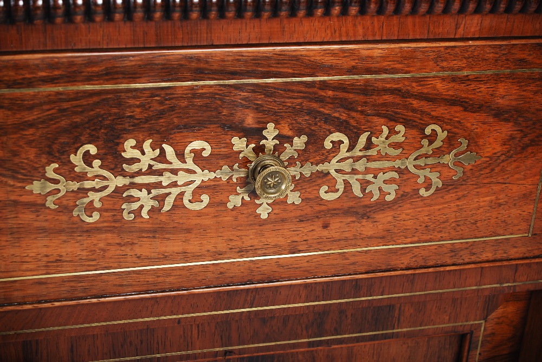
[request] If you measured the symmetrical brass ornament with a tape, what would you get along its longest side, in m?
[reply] 0.29m
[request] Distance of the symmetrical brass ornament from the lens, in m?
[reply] 0.57m
